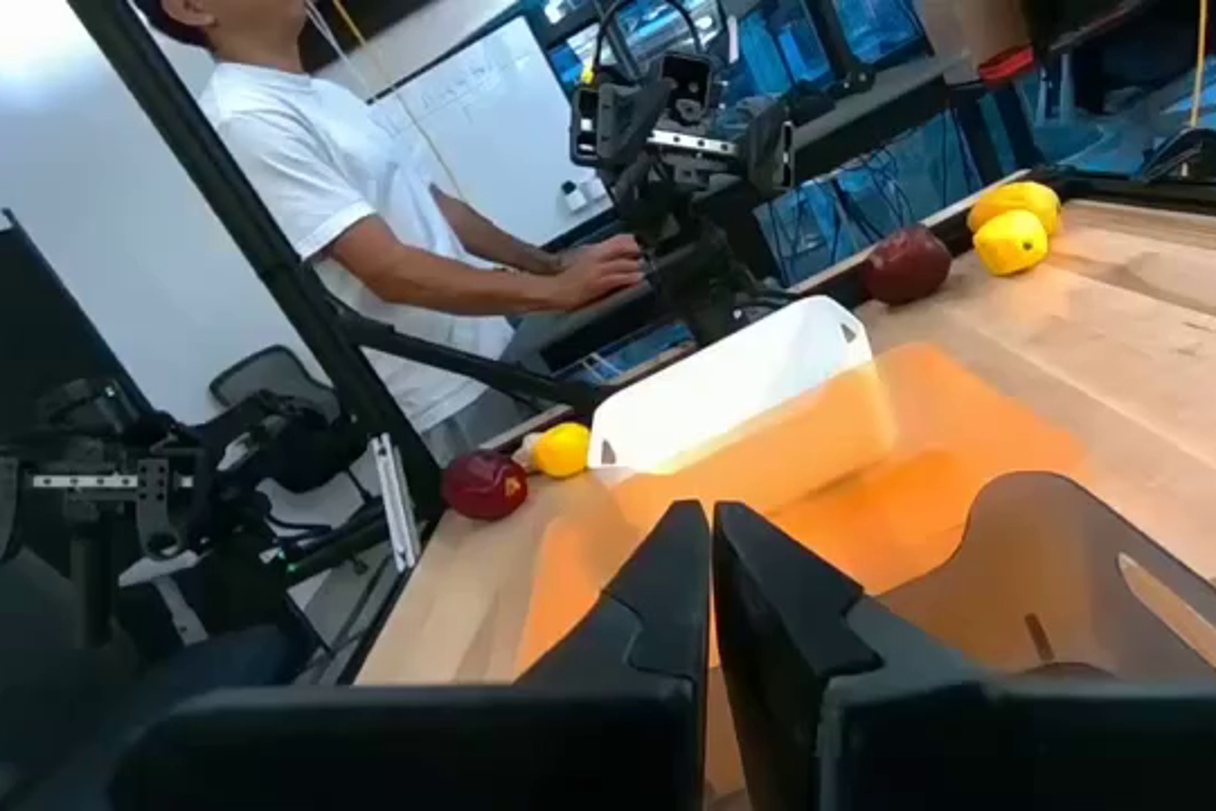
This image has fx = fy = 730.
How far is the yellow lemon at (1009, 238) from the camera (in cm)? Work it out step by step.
Real size ~ 5.2 cm
Opposite edges: (998, 216), (1024, 268)
Size in the image = sqrt((1024 - 998)**2 + (268 - 216)**2) = 58 px
Depth = focal length * real size / size in the image = 730 * 5.2 / 58 = 65.4 cm
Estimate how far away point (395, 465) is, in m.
0.771
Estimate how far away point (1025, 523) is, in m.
0.258
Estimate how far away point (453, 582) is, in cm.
62.7
